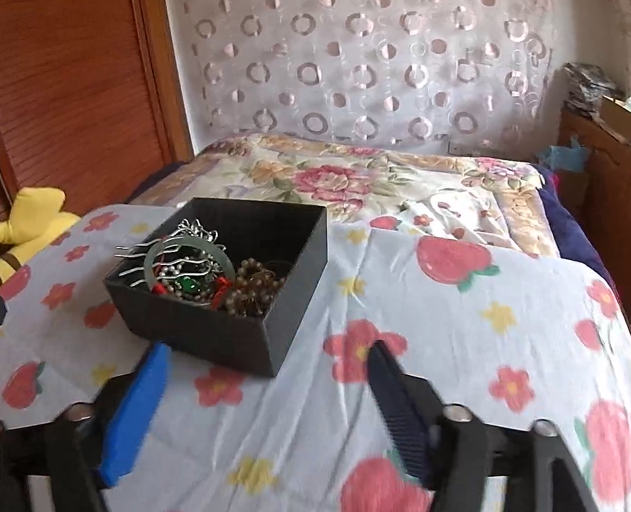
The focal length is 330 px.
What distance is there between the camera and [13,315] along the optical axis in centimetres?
24.0

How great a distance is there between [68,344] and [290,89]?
78.35 inches

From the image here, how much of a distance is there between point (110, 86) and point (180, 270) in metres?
1.02

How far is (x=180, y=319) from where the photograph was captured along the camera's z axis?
0.19 metres

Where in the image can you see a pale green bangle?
(156, 257)

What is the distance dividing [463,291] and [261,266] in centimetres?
17.3

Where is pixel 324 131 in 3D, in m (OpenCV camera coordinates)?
(0.071, -0.779, 1.996)

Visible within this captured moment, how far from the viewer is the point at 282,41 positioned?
5.537 ft

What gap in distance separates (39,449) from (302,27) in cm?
209.1

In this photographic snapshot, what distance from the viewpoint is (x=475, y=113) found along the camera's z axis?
1.68 metres

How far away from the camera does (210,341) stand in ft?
0.63

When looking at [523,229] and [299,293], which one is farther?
[523,229]

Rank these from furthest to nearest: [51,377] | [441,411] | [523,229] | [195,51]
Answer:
1. [195,51]
2. [523,229]
3. [51,377]
4. [441,411]

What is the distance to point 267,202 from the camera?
27.2 cm

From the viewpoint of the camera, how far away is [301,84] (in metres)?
1.84

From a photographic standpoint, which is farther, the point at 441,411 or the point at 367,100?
the point at 367,100

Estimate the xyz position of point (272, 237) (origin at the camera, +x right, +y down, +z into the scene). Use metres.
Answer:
(-0.036, -0.016, 0.280)

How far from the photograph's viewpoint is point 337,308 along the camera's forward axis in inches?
9.89
